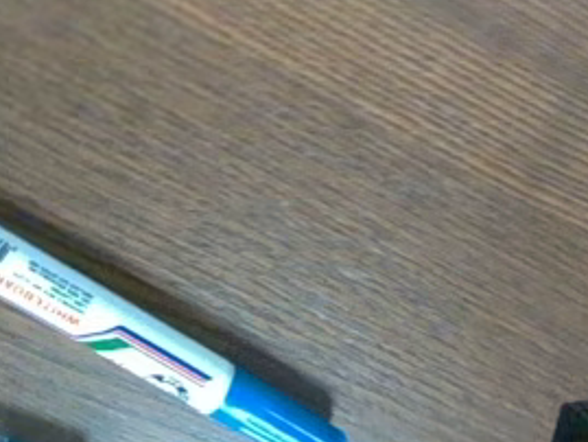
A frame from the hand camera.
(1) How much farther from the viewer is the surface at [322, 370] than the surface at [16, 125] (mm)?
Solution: 30 mm
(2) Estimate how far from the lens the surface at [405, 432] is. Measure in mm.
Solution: 219 mm
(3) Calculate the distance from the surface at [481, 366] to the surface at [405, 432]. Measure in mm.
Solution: 30 mm
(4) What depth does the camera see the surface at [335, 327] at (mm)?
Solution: 210 mm
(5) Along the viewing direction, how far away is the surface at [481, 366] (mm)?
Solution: 224 mm
